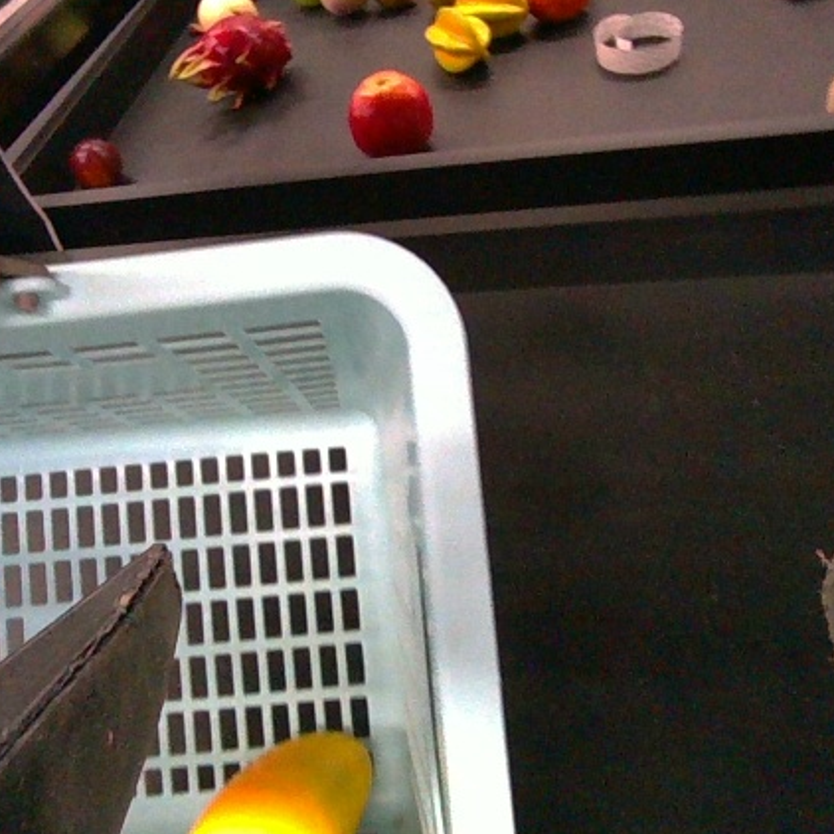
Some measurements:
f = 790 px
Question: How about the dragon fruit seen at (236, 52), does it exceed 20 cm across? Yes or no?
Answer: no

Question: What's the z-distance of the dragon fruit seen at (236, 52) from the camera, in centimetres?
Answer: It's 101.9 cm away.

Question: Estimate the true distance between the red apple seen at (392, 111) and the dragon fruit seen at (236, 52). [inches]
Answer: Roughly 11.6 in in a straight line.

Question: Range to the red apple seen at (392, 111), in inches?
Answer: Around 33.9 in.

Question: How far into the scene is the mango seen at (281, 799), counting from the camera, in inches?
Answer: I'd estimate 12.8 in.

